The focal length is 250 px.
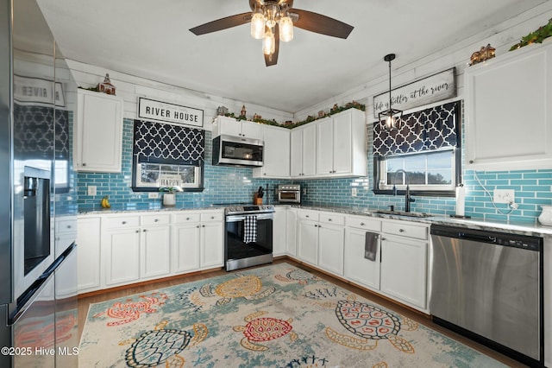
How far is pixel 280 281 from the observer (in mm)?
3229

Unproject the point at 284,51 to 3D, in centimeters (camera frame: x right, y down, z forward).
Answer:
(9, -150, 282)

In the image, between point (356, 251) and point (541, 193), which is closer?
point (541, 193)

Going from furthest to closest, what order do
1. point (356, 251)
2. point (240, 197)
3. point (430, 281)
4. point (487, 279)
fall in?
1. point (240, 197)
2. point (356, 251)
3. point (430, 281)
4. point (487, 279)

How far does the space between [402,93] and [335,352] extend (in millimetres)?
2947

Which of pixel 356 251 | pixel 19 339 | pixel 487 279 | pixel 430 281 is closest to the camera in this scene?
pixel 19 339

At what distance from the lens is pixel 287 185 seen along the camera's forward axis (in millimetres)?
4504

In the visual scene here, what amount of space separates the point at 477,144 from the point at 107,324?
11.9ft

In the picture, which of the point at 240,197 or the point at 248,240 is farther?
the point at 240,197

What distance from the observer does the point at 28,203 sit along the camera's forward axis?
836mm

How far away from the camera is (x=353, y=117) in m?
3.47

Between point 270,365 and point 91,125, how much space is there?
10.2 ft

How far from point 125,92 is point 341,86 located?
3.09m

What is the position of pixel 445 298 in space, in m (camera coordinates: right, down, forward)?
(1.49, 1.00, 2.19)

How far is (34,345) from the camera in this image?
2.63 feet

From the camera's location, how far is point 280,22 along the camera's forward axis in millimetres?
1704

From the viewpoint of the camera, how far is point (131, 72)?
11.0 ft

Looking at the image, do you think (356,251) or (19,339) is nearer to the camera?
(19,339)

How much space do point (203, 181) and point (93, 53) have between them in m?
2.09

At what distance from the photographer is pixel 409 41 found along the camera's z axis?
102 inches

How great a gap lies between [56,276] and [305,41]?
2754 millimetres

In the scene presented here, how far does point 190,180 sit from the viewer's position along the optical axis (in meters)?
3.97

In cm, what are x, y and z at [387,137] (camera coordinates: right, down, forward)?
(148, -61, 330)
